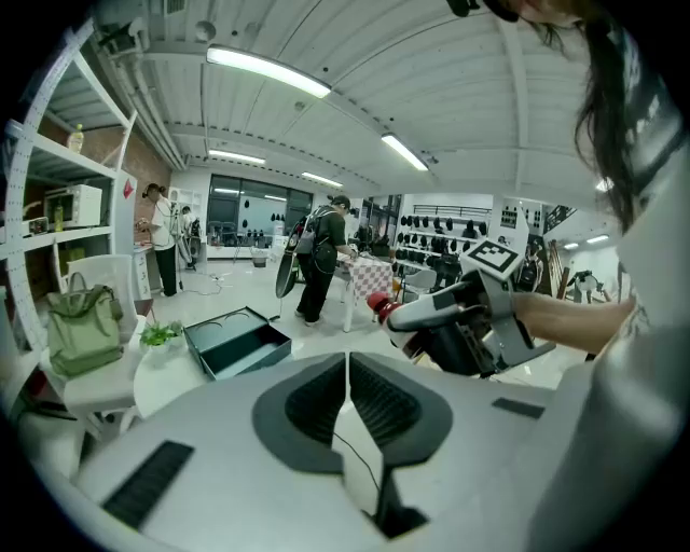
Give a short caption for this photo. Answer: People working with handheld devices in a bright workshop
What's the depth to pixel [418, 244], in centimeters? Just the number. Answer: 347
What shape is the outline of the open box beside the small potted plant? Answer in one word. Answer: Rectangular
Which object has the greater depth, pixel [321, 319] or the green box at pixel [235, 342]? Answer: pixel [321, 319]
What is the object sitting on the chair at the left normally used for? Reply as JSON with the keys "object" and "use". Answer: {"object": "bag", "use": "carrying personal belongings"}
